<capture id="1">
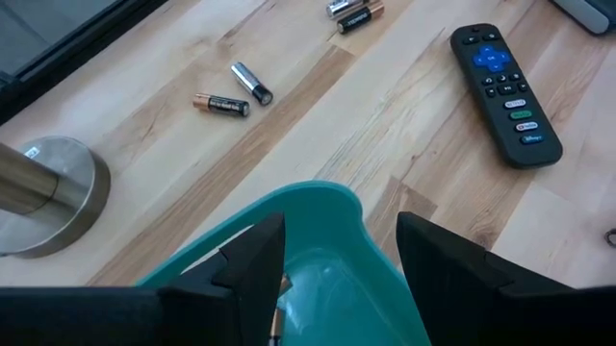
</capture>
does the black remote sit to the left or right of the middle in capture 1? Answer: right
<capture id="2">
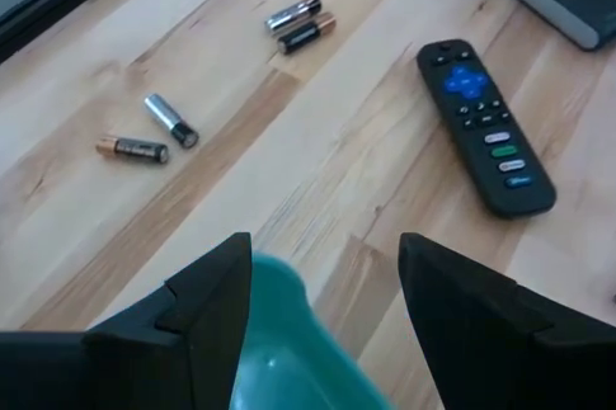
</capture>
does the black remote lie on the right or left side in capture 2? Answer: right
